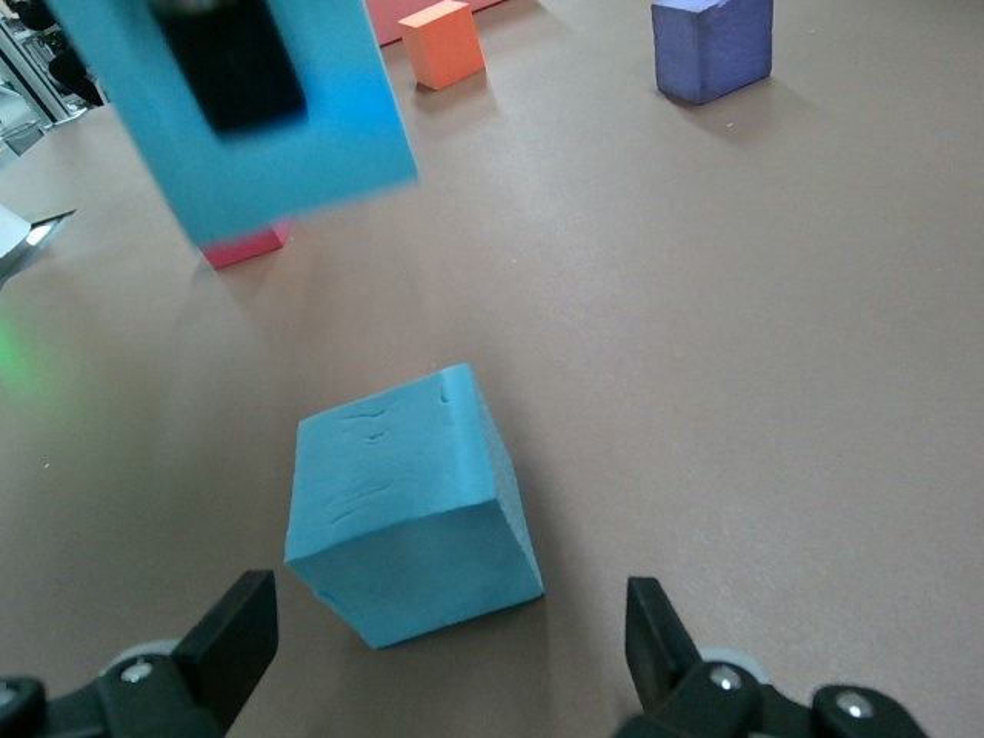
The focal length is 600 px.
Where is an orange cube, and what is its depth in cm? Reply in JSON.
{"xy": [442, 45], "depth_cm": 58.3}
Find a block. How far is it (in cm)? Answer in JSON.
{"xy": [408, 537], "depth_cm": 16.8}
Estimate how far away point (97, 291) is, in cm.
48.8
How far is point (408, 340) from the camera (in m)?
0.32
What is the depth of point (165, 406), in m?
0.34
